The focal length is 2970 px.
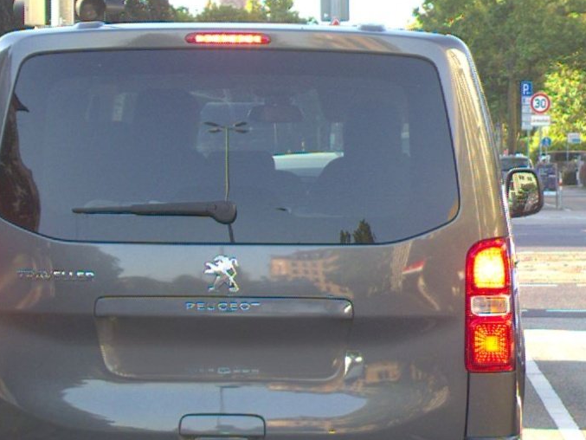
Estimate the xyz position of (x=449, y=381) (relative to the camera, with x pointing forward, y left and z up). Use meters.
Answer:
(8.93, -0.47, -0.48)

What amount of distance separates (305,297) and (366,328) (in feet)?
0.67

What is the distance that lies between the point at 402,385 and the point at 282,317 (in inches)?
16.5

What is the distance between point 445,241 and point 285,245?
48 centimetres

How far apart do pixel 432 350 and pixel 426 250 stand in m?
0.31

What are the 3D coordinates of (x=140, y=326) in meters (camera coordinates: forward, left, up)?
(8.95, 0.46, -0.32)

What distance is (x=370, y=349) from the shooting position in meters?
8.95

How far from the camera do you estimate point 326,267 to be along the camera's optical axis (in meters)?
8.88

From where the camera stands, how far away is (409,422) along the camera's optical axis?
894 cm

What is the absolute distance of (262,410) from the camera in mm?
8938

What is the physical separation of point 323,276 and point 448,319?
0.40 meters

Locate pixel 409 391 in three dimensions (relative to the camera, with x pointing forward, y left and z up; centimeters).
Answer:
(890, -35, -51)

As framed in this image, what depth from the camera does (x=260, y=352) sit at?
8921 millimetres

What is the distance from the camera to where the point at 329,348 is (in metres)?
8.99

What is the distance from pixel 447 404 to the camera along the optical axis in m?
8.96

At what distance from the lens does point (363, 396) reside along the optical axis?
894cm

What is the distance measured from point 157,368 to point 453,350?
0.90 meters

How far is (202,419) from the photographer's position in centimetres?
893
